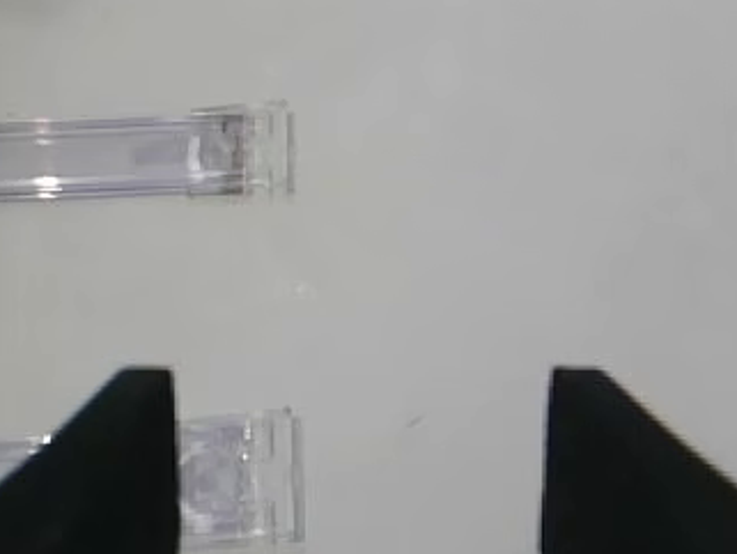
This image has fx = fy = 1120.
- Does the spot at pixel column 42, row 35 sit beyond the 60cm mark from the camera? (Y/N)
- N
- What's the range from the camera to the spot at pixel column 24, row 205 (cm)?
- It's 39.8cm away.
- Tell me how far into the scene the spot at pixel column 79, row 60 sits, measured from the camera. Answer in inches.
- About 17.1in from the camera.
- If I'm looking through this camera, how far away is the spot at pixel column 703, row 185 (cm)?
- Close to 40.3cm.
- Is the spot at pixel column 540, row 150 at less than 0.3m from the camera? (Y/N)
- N
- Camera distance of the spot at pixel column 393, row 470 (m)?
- Somewhere near 0.346m.
